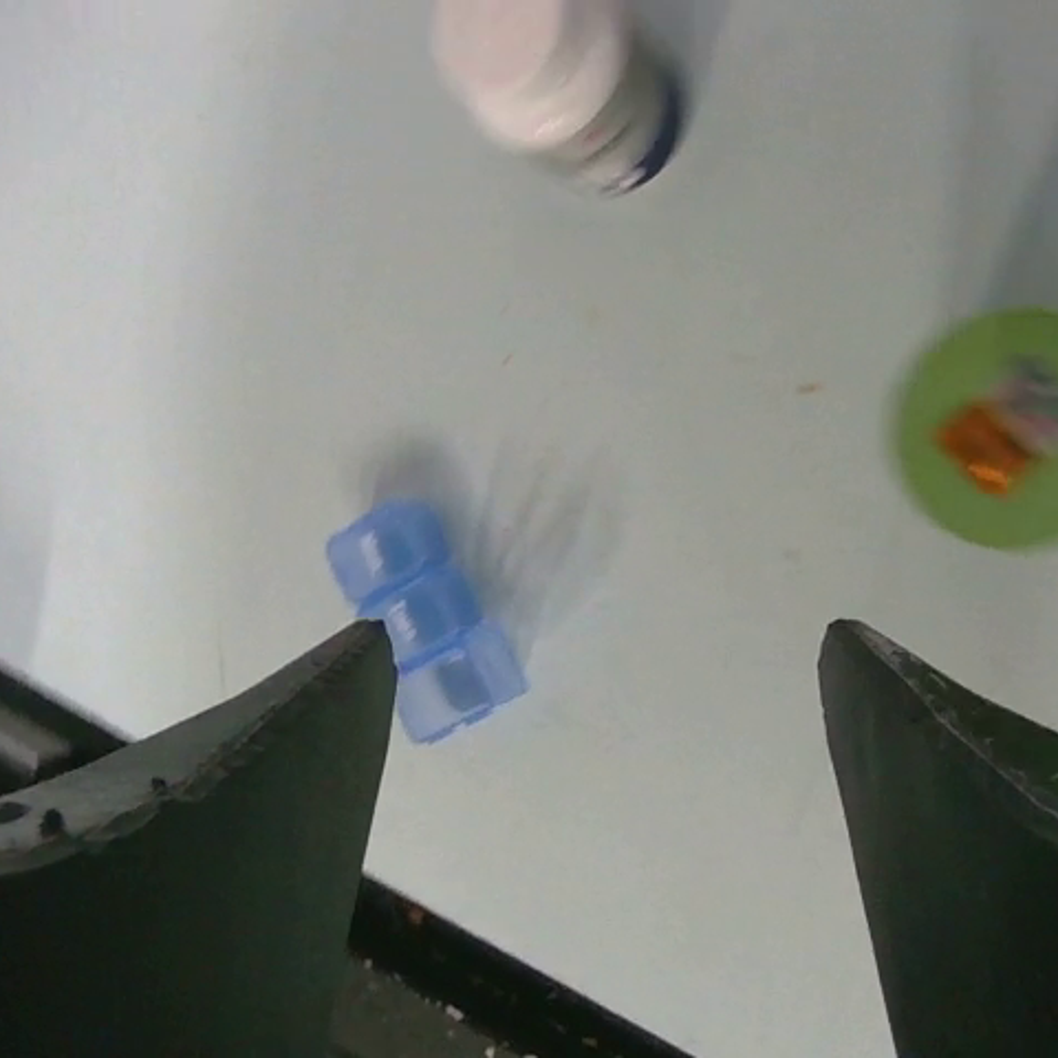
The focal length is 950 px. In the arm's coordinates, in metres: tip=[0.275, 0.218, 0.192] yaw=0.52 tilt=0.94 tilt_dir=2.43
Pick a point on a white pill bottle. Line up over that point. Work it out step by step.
White pill bottle: at (552, 71)
Where the gripper would land: (828, 576)
Error right in the image ~ -0.055 m
Error up in the image ~ 0.135 m
Image right, in the arm's axes = (cos(yaw), sin(yaw)) = (cos(0.52), sin(0.52)) = (0.868, 0.497)
Image up, in the arm's axes = (-sin(yaw), cos(yaw)) = (-0.497, 0.868)
Move = error right * image right + error up * image up = -0.055 * (0.868, 0.497) + 0.135 * (-0.497, 0.868) = (-0.115, 0.090) m
Target = tip + move = (0.275, 0.218) + (-0.115, 0.090) = (0.160, 0.308) m
Length of the move = sqrt((-0.115)**2 + 0.090**2) = 0.146 m
Lined up before the move (within 0.02 m)? 0.146 >= 0.02, so no
